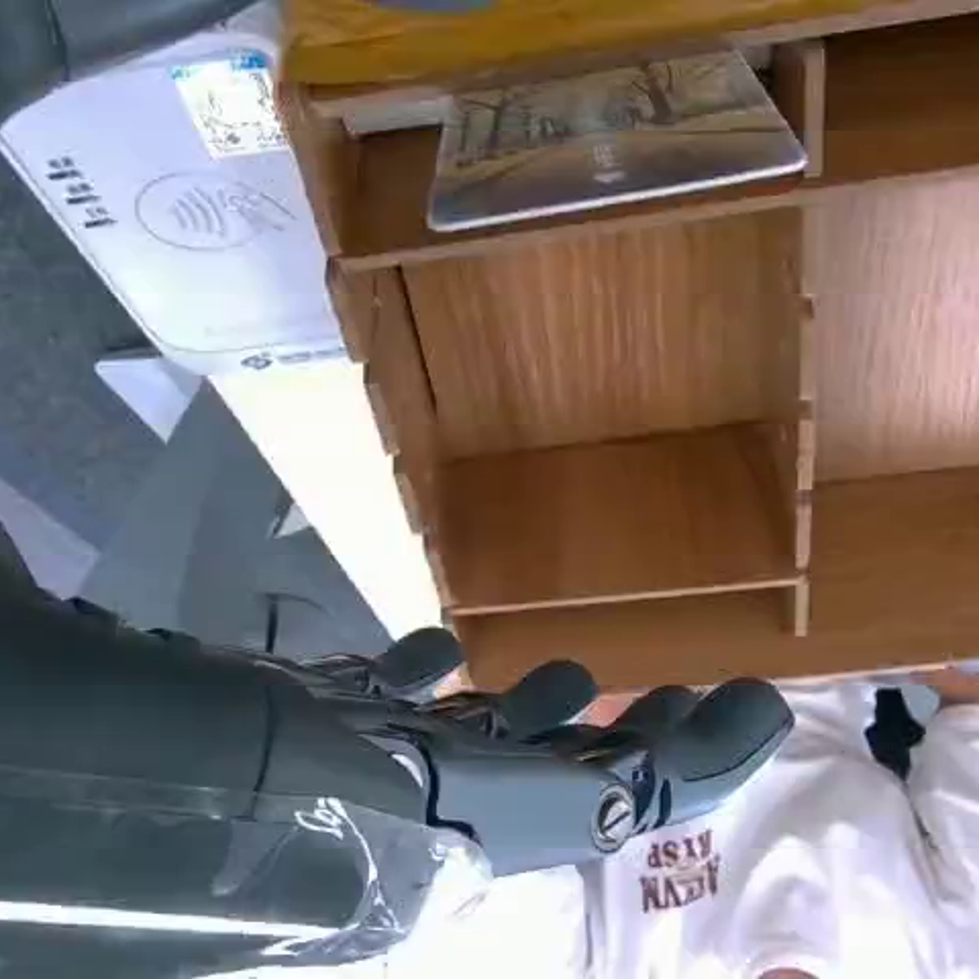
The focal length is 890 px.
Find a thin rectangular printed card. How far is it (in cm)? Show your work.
Pixel: (614, 137)
Edges: (437, 165), (774, 105)
Span in pixels = √((774 - 437)² + (165 - 105)²) = 342 px
Actual span ≈ 5.3 cm
Depth = focal length · actual span / span in pixels = 890 · 5.3 / 342 = 13.8 cm
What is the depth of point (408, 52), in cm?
16.4
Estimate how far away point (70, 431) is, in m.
1.66
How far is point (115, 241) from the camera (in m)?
0.24
